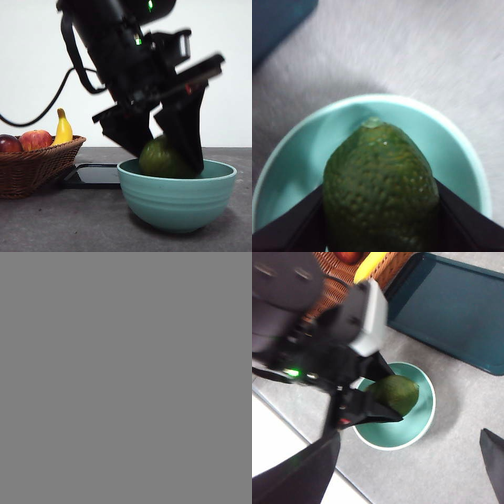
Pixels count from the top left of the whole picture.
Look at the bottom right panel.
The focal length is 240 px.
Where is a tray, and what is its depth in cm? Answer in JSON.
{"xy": [469, 311], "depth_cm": 39.4}
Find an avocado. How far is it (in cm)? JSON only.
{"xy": [393, 393], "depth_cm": 26.2}
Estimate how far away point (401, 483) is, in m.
0.332
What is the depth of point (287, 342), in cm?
18.0
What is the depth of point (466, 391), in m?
0.351
